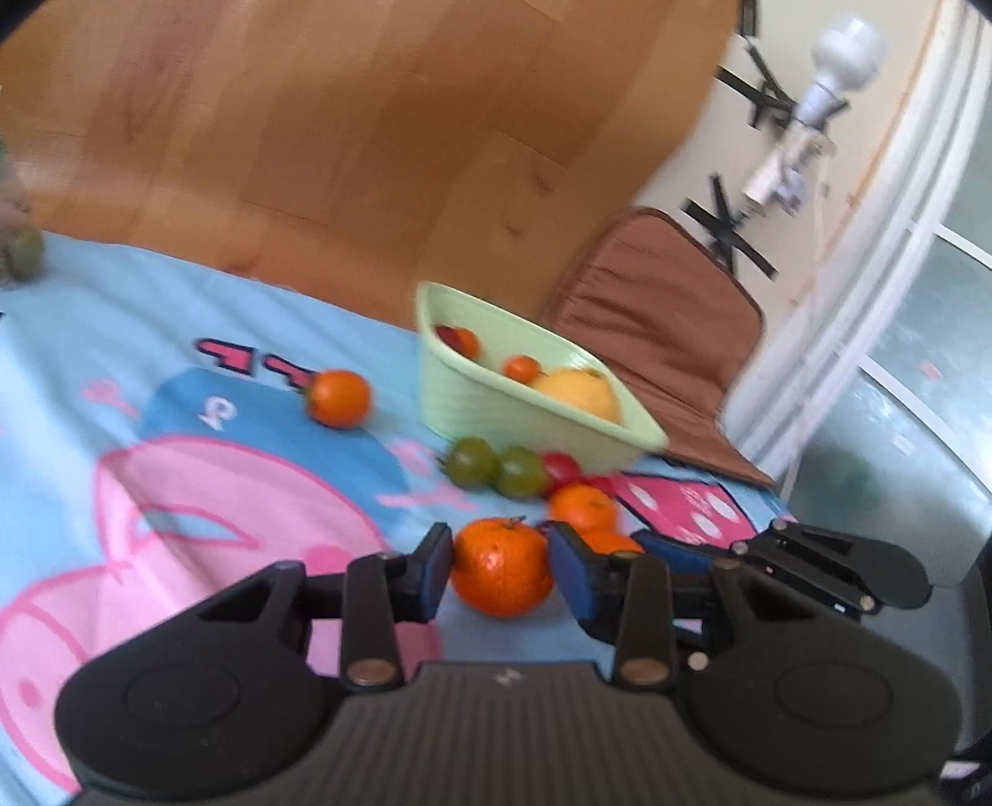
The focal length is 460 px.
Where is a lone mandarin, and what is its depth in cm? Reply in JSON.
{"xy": [338, 397], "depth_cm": 21.5}
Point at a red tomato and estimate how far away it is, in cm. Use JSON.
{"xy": [561, 467], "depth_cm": 26.6}
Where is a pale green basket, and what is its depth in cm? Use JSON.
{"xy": [496, 397], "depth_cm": 24.9}
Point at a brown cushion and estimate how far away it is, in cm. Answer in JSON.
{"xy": [670, 346], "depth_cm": 58.5}
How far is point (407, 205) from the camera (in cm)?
38.8
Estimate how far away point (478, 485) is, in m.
0.241
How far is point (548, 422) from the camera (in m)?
0.261
